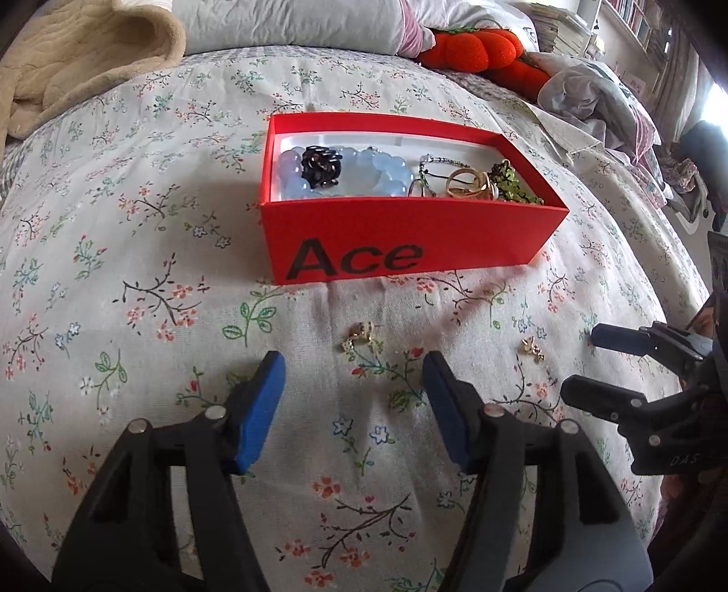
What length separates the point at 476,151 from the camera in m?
0.180

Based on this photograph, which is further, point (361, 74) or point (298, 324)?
point (361, 74)

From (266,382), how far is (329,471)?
1.93 inches

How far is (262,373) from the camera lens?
0.316 feet

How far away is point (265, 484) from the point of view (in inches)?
3.56

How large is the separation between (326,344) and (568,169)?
0.520 m

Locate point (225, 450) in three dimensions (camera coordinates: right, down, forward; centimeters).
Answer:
(-3.4, 4.5, 6.1)

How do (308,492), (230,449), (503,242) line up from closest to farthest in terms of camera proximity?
(230,449)
(308,492)
(503,242)

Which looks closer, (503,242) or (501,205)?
(501,205)

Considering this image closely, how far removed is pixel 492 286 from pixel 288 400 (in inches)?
5.19

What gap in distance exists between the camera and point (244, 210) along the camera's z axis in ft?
0.559

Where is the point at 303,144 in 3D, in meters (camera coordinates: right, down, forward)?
(-0.030, -0.089, 0.157)

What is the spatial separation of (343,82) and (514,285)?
343 millimetres

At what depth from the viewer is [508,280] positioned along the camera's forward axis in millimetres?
160

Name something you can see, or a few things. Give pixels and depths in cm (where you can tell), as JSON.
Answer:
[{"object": "red box", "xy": [410, 237], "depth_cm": 13.2}, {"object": "gold ring", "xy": [464, 182]}, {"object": "floral bedspread", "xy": [137, 255], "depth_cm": 13.4}, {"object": "black clip", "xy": [322, 165], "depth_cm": 13.2}]

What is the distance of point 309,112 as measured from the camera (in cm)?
15.0

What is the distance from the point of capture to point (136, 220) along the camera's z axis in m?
0.151

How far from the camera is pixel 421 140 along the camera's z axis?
17.2 centimetres
